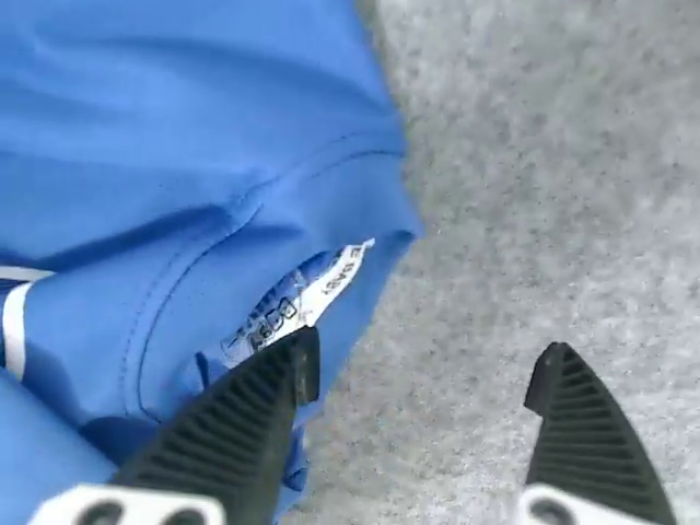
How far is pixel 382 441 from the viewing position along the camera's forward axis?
17.0 cm

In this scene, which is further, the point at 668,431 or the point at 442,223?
the point at 668,431

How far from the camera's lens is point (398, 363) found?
15.7 cm

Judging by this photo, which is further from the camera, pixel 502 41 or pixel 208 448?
pixel 502 41

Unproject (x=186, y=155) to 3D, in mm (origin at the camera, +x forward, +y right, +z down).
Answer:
(122, -43, -27)

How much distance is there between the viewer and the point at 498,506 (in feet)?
0.604

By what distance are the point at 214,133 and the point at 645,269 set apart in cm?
12.7

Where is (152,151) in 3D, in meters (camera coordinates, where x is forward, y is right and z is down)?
(0.122, -0.051, -0.028)

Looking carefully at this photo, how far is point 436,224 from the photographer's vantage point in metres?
0.140

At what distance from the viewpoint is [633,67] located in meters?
0.124

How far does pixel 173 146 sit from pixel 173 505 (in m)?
0.083

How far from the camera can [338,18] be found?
0.374 feet

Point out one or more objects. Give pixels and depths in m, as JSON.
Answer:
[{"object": "collar label", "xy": [290, 312], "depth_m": 0.132}]

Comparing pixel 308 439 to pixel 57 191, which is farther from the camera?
pixel 308 439

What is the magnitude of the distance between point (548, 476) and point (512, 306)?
72 millimetres

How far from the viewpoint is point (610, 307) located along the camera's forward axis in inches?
5.94

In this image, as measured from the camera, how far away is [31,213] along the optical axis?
0.128m

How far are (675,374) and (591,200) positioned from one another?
0.070m
